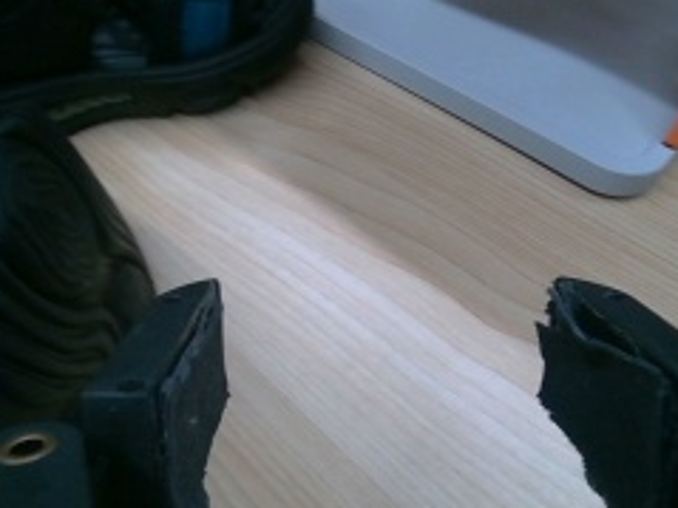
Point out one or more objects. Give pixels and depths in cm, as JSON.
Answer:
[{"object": "upright sandal", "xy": [72, 24], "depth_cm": 22.8}]

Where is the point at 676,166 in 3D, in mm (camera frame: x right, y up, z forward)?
(147, 38, 271)

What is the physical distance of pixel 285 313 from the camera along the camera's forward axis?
217 millimetres

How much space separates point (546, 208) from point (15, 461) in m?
0.228

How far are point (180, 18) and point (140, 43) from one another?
2.2 cm

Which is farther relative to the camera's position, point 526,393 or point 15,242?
point 526,393

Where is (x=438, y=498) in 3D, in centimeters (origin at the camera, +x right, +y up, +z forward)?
(3.0, -7.3, 18.1)

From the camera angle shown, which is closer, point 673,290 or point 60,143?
point 60,143

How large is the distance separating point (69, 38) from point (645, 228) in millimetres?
235

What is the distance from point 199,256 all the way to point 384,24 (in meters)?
0.158

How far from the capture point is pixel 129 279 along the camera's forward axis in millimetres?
177

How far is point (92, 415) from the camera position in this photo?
0.066 metres

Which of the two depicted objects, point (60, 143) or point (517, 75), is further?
point (517, 75)

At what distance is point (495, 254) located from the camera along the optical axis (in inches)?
9.34

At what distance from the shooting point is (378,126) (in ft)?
0.910

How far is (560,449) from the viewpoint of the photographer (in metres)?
0.192

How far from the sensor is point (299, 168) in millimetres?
260

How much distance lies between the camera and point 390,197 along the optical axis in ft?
0.830
